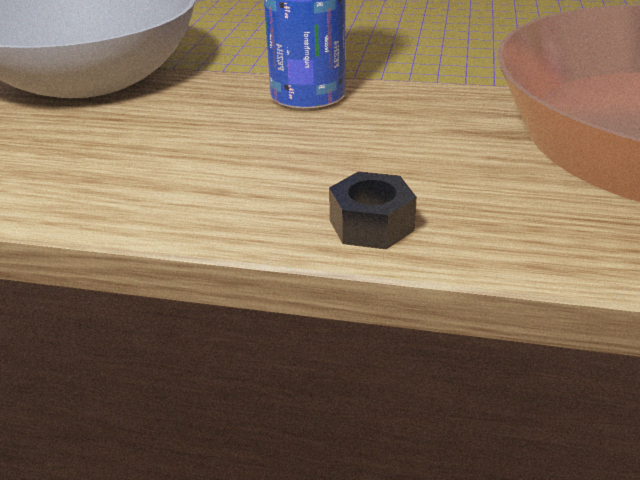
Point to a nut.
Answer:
(372, 219)

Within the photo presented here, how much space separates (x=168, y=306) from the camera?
4.385ft

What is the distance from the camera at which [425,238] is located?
1.147 ft

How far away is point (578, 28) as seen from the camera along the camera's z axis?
0.50m

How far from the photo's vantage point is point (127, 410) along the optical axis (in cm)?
112.6

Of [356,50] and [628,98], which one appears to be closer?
[628,98]

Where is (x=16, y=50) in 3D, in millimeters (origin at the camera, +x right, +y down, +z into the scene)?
(-189, -118, 435)

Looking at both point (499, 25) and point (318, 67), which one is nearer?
point (318, 67)

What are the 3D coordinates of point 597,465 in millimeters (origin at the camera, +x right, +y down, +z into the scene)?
(405, 329, 1019)

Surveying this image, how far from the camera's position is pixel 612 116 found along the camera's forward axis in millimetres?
449

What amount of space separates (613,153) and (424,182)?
0.10m

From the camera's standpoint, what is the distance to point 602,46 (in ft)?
1.65

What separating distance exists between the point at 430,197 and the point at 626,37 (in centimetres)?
23.8

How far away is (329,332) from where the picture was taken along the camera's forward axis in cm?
126.6

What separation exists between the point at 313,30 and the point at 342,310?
0.20 m

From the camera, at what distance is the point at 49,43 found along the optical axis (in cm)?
56.2

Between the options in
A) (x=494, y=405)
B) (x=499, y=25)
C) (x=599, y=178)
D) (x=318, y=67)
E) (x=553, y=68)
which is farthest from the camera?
(x=494, y=405)

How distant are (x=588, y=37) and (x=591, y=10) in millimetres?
19
